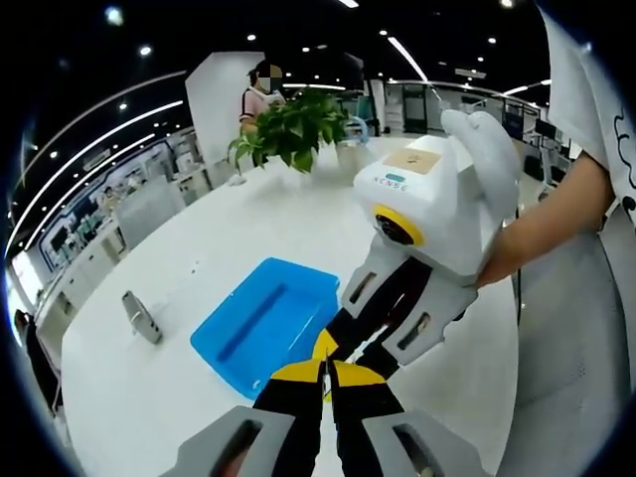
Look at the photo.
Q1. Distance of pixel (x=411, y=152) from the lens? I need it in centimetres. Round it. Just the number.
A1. 9

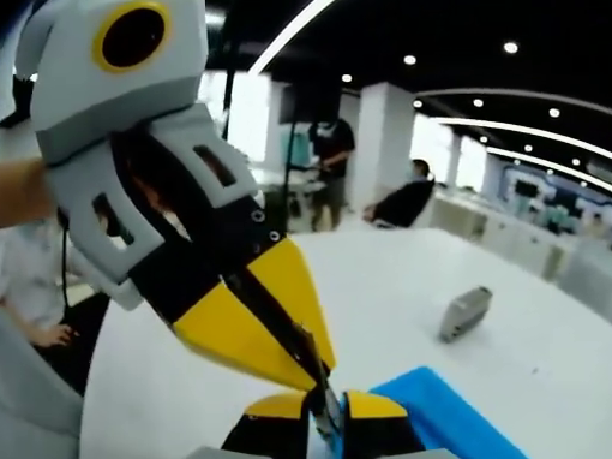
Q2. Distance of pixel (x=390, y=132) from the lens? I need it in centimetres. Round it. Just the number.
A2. 359

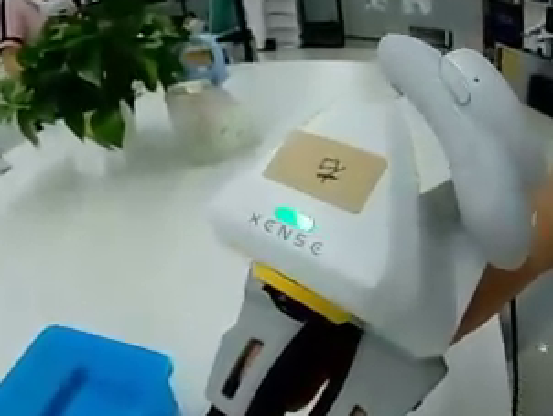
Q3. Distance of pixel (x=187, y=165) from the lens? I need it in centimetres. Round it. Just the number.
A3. 65

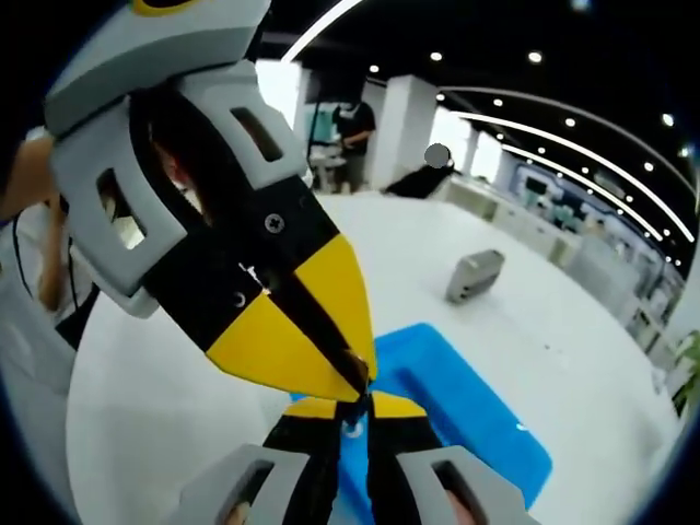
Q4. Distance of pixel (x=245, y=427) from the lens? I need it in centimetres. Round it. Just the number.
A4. 13

